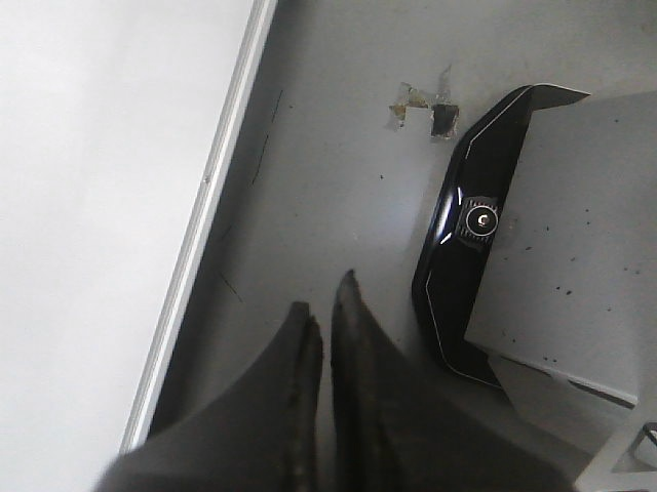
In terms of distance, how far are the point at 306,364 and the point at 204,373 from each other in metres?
0.980

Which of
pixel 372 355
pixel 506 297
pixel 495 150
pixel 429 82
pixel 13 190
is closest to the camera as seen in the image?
pixel 372 355

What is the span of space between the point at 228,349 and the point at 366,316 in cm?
94.9

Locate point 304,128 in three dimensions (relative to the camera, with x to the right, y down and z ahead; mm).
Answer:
(-50, -189, 1001)

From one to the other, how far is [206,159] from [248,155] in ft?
2.232

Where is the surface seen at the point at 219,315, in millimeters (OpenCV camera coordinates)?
(-220, 184, 1008)

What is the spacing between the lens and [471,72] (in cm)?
96.4

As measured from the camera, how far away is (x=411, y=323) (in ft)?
3.165

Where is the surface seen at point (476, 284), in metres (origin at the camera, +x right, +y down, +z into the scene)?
(0.242, 0.101, 0.828)

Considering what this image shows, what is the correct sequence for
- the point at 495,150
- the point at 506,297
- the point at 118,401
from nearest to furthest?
the point at 118,401, the point at 506,297, the point at 495,150

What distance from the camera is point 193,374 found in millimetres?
1009

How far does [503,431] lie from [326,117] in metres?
0.664

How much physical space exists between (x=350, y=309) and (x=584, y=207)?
55.1 cm

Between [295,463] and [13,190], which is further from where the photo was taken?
[13,190]

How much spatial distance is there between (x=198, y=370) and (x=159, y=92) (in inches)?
31.78

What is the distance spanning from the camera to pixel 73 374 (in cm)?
30.7

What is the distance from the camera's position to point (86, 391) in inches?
12.42

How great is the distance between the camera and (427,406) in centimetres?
7.4

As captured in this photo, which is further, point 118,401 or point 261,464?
point 118,401

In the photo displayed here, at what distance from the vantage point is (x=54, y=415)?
304 mm

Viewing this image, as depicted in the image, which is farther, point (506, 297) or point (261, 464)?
point (506, 297)

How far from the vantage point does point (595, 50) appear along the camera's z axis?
3.079ft

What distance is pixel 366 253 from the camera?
0.979 m
